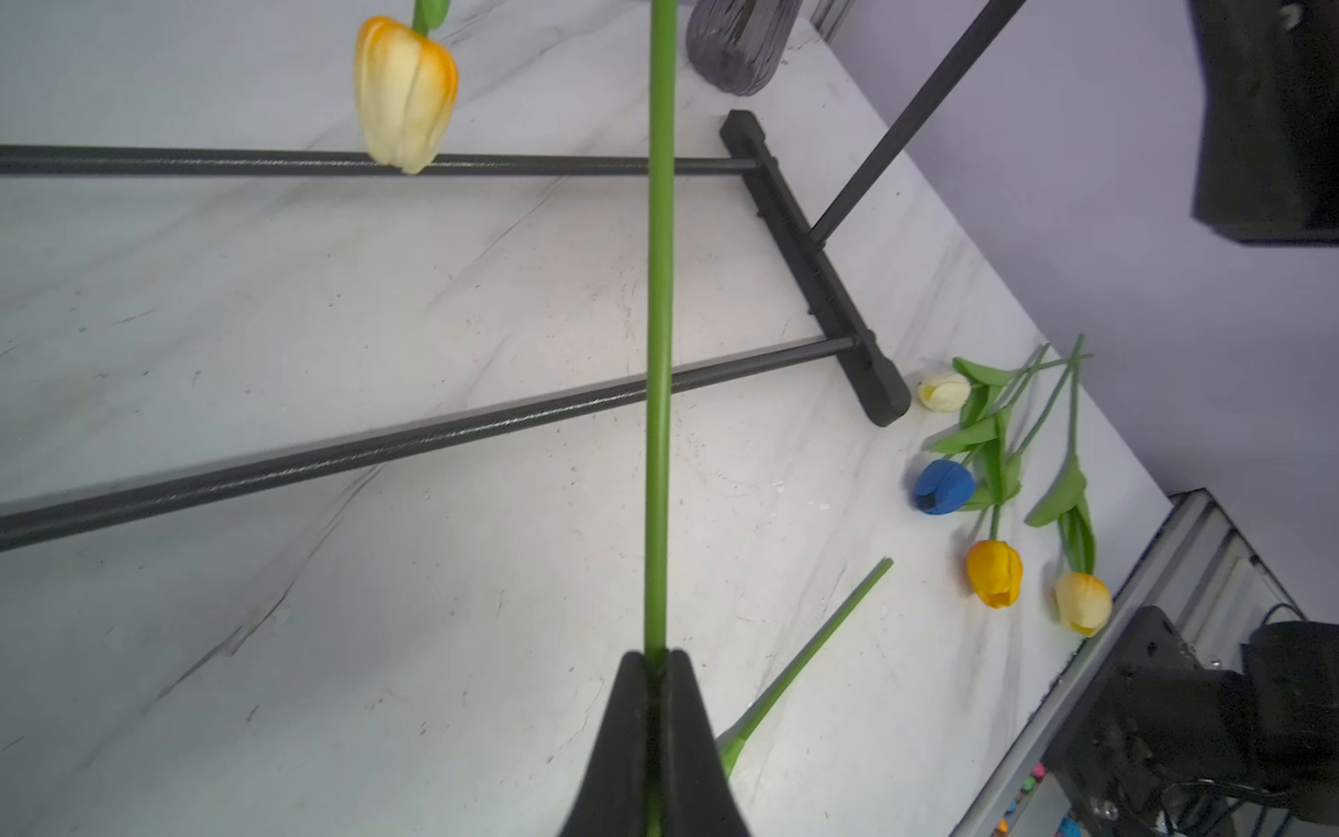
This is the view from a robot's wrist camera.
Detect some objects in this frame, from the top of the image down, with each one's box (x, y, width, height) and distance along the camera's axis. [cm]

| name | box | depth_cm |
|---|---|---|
| black metal rack | [0, 0, 1023, 551] | 37.7 |
| gray glass vase | [686, 0, 115, 96] | 47.4 |
| yellow tulip | [355, 17, 103, 157] | 16.2 |
| yellow tulip | [916, 372, 55, 40] | 39.1 |
| blue tulip | [914, 459, 62, 56] | 35.0 |
| yellow tulip | [967, 541, 56, 68] | 33.0 |

